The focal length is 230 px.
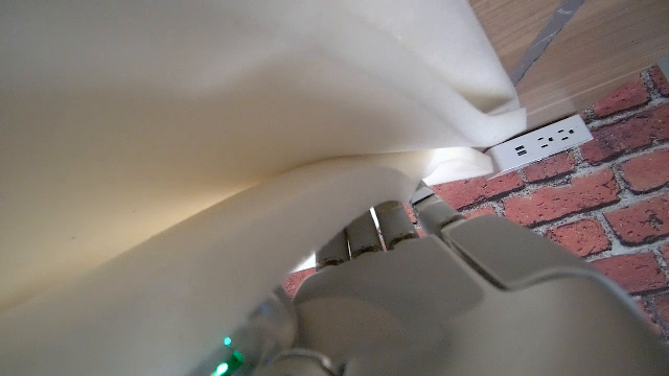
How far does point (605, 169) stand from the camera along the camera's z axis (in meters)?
0.433

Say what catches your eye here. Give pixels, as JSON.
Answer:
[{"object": "foam", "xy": [209, 104]}]
